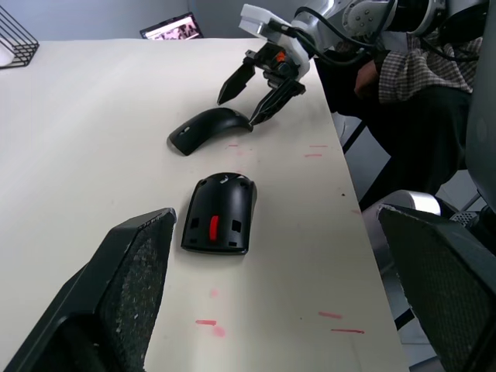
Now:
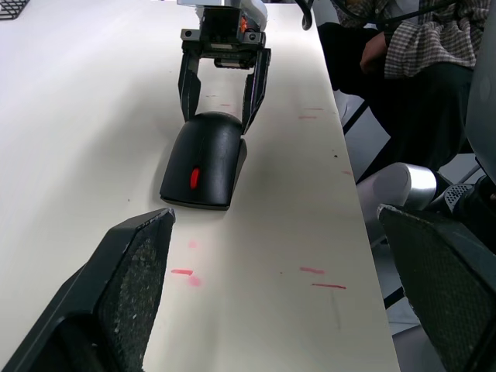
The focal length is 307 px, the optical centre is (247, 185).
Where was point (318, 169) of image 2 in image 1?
[328, 209]
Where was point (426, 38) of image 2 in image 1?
[415, 64]
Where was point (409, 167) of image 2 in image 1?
[412, 195]
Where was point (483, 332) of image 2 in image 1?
on the gripper
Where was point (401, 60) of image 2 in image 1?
[393, 85]
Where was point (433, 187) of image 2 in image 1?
[437, 212]
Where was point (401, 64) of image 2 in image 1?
[393, 89]
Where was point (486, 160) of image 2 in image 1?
[487, 196]
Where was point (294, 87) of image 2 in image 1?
[298, 125]
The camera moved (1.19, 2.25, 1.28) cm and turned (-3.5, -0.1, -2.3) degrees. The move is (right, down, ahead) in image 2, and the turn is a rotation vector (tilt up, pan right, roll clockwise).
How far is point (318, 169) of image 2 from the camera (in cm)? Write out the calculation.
Match in image 1: (328, 209)
Lens distortion: small
Without the rotation = (328, 209) rotated by (3.5, 0.1, 2.3) degrees = (328, 193)
Disparity in y = 193 − 169 = 24 px
Pixels from centre = 193 − 185 = 8 px
Depth = (focal length × move down − pixels from centre × move ahead) ÷ disparity = (307 × 2.25 − 8 × 1.28) ÷ 24 = (690.75 − 10.24) ÷ 24 = 680.51 ÷ 24 = 28.4 cm
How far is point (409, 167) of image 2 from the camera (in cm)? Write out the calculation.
Match in image 1: (412, 195)
Lens distortion: small
Without the rotation = (412, 195) rotated by (3.5, 0.1, 2.3) degrees = (412, 183)
Disparity in y = 183 − 167 = 16 px
Pixels from centre = 183 − 185 = -2 px
Depth = (focal length × move down − pixels from centre × move ahead) ÷ disparity = (307 × 2.25 − (-2) × 1.28) ÷ 16 = (690.75 − (-2.56)) ÷ 16 = 693.31 ÷ 16 = 43.3 cm
